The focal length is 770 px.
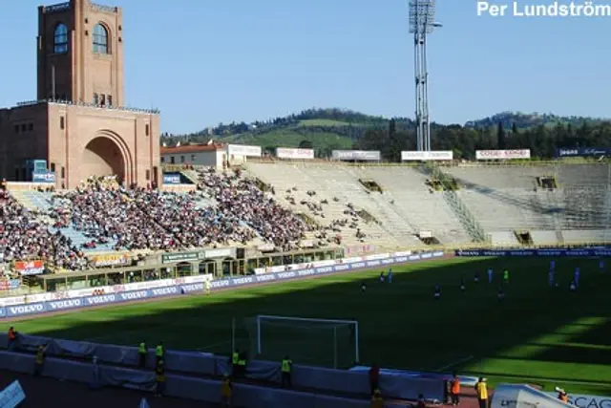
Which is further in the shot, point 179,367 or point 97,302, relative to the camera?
point 97,302

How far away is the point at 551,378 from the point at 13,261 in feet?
127

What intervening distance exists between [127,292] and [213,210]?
2533 centimetres

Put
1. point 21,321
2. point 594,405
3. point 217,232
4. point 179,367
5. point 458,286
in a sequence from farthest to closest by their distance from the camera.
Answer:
point 217,232 > point 458,286 > point 21,321 > point 179,367 > point 594,405

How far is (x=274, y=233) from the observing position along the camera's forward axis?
7731cm

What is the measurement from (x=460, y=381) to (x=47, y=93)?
62.0 meters

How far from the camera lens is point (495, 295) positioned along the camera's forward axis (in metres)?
49.3

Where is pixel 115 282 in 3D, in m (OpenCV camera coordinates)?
(-13.99, 5.75, 56.41)

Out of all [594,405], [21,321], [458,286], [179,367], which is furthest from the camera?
[458,286]

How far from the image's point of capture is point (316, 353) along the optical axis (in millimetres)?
29328

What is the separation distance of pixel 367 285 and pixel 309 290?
5.09 meters

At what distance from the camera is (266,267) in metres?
68.7

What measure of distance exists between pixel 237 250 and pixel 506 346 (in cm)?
3783

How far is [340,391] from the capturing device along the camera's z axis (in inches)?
996

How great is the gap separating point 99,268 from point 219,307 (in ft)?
43.0

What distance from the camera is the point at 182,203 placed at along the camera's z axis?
7550cm

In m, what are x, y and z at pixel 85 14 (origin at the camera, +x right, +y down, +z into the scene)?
(-21.33, -18.32, 74.44)

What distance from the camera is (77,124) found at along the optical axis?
70438 mm

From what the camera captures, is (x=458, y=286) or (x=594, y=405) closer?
(x=594, y=405)

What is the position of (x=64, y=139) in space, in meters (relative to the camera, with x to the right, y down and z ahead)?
(-21.74, -5.77, 69.25)

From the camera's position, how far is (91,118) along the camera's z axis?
71812mm

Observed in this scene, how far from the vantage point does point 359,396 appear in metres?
24.7

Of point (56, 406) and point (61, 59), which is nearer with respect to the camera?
point (56, 406)
